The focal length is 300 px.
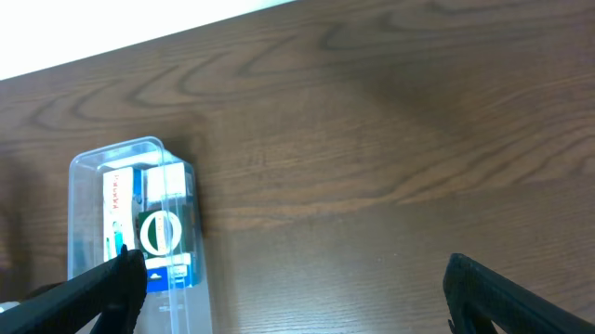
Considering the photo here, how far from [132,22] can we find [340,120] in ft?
1.21

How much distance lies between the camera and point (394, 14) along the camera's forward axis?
45.2cm

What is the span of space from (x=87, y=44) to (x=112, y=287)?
58.5cm

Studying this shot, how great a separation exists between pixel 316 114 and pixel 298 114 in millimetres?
26

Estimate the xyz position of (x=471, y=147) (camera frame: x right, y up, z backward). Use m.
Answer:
(0.232, 0.023, -0.393)

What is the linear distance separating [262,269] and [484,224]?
11.43 inches

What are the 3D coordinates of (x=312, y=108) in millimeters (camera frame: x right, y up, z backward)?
(27, 85, -444)

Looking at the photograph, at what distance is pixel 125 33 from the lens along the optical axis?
501 millimetres

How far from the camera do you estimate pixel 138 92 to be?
0.51m

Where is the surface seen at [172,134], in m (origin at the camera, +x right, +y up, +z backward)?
(-0.194, 0.049, -0.477)

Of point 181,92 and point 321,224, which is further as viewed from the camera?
point 181,92

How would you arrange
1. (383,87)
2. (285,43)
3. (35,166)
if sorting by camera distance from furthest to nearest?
(35,166) → (285,43) → (383,87)

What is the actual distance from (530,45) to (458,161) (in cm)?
19.1

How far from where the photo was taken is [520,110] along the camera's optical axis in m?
0.39

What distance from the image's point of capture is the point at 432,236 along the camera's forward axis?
1.245ft

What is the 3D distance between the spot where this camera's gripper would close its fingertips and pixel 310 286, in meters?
0.32

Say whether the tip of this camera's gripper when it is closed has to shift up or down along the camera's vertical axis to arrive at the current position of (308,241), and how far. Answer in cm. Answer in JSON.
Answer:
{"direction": "down", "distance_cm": 6.8}

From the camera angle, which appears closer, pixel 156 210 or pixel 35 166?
pixel 156 210

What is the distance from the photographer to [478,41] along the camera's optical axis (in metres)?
0.42

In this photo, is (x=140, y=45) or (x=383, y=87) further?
(x=140, y=45)

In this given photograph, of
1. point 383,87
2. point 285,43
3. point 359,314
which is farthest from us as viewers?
point 285,43

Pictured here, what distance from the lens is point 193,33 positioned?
51.0 cm

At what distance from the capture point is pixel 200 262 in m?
0.41

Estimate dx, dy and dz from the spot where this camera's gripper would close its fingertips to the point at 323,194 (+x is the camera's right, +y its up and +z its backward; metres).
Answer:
(0.039, -0.005, -0.320)

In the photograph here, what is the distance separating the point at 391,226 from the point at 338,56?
260 mm

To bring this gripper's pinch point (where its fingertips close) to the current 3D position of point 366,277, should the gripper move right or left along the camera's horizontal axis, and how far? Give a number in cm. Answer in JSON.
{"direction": "right", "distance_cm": 9.2}

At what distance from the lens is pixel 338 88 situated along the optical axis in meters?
0.44
